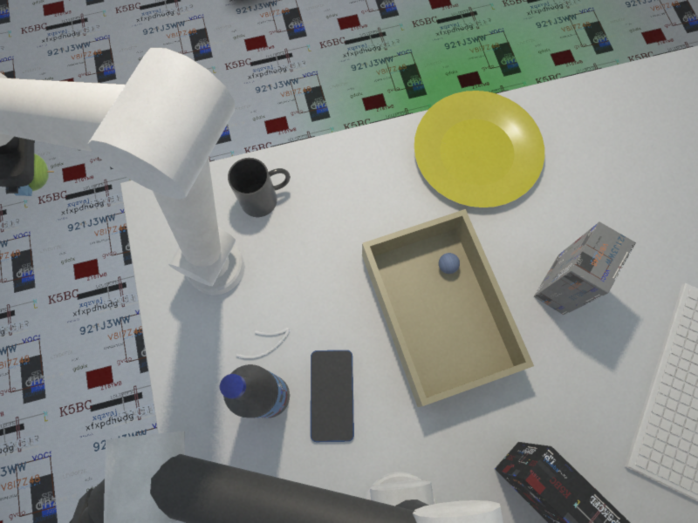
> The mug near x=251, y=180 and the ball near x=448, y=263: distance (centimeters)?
41.7 cm
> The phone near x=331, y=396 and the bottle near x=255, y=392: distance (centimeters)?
24.3 cm
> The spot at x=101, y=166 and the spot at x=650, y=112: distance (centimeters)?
168.3 cm
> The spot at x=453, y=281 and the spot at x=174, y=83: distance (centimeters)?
70.8 cm
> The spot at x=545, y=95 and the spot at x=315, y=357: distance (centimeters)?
72.9 cm
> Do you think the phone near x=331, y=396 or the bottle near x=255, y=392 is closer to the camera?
The bottle
